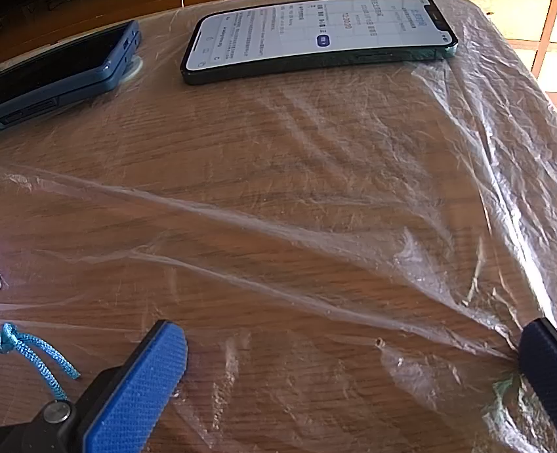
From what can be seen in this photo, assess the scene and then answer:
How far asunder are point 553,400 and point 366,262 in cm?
7.1

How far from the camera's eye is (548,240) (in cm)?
11.8

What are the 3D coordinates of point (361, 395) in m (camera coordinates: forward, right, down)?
(0.104, 0.022, 0.047)

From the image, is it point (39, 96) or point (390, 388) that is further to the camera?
point (39, 96)

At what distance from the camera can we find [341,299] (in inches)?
4.78

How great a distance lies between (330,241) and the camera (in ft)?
0.438

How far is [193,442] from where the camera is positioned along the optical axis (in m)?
0.104

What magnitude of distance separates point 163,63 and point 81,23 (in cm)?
105.5

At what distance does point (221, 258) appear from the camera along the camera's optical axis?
0.137 metres

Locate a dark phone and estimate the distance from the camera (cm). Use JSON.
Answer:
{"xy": [42, 81], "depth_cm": 20.3}

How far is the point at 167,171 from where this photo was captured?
16.4cm

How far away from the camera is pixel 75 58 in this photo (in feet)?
0.696

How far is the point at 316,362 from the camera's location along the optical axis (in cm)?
11.2

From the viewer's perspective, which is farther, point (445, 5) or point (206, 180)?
point (445, 5)

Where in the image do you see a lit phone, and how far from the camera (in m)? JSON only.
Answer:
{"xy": [321, 33], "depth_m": 0.195}

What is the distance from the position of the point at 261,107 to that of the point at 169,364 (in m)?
0.118

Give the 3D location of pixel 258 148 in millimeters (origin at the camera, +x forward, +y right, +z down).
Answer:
(163, -9, -31)

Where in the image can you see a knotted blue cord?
[3,341]

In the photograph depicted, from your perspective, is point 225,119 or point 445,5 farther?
point 445,5

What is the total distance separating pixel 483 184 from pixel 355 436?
99 mm

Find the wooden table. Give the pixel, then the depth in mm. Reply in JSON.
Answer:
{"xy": [310, 140], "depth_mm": 161}
